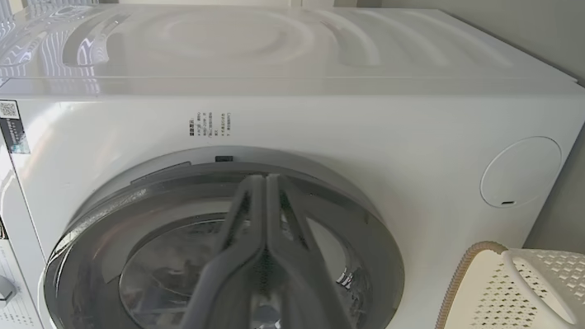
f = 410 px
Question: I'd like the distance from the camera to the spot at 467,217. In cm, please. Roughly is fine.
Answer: 55

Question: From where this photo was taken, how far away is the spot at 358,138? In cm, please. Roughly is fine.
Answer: 46

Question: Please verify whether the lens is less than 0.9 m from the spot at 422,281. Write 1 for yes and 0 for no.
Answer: 1

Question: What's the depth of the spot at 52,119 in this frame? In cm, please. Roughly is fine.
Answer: 38

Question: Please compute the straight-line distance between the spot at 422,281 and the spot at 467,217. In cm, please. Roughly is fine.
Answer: 12

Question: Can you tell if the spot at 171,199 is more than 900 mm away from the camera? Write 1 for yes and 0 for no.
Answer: 0

